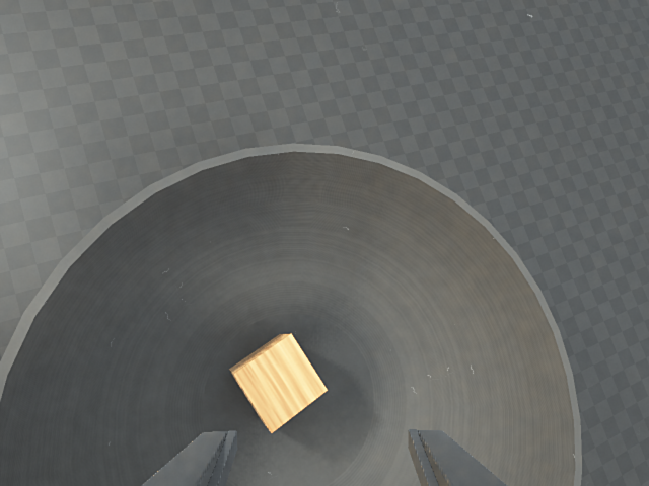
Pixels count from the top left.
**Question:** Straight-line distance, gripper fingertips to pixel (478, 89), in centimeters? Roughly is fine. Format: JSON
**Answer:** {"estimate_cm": 23}

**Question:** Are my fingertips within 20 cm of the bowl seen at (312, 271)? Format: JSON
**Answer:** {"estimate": true}

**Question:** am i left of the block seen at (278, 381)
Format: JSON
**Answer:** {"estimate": false}

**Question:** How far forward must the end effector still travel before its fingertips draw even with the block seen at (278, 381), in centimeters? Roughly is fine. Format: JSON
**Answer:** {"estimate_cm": 5}

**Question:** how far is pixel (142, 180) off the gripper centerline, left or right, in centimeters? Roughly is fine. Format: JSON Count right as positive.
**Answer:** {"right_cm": -8}

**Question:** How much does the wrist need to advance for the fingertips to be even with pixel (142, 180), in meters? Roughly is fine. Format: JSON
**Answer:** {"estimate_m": 0.09}

